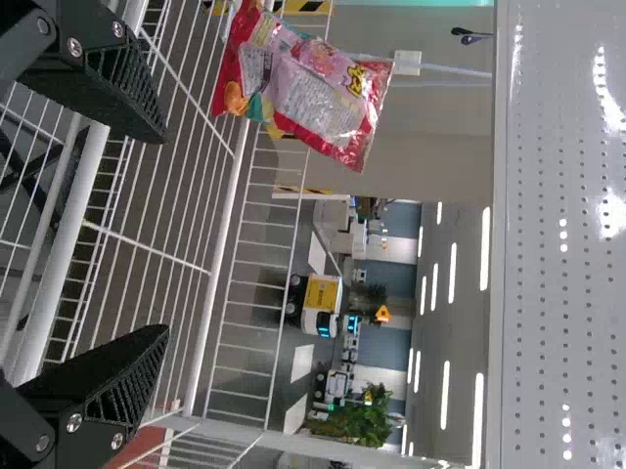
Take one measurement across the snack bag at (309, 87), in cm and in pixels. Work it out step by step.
Real span ≈ 21.0 cm
Opposite edges: (224, 54), (378, 115)
Apparent span = √((378 − 224)² + (115 − 54)²) = 166 px
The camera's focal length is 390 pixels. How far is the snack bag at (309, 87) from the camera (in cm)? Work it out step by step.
Distance = focal length × real span ÷ apparent span = 390 × 21.0 ÷ 166 = 49.3 cm
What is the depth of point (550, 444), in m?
0.409
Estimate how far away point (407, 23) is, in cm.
176.9
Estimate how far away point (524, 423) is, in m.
0.416
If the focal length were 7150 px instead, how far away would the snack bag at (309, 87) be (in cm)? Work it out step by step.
Distance = focal length × real span ÷ apparent span = 7150 × 21.0 ÷ 166 = 904.5 cm
